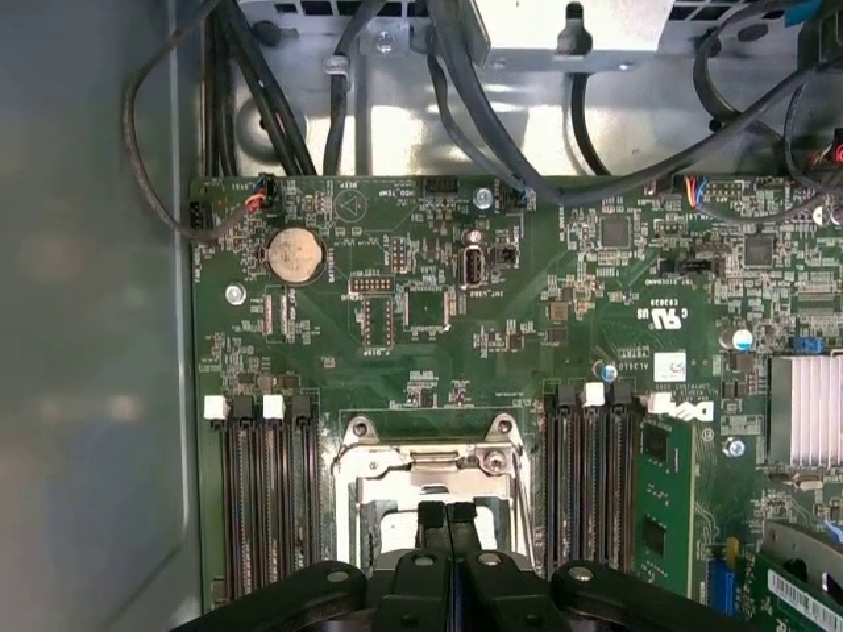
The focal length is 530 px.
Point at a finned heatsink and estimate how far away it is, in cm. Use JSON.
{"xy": [806, 387], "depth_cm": 19.7}
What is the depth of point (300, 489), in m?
0.20
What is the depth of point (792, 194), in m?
0.20
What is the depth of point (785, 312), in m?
0.21
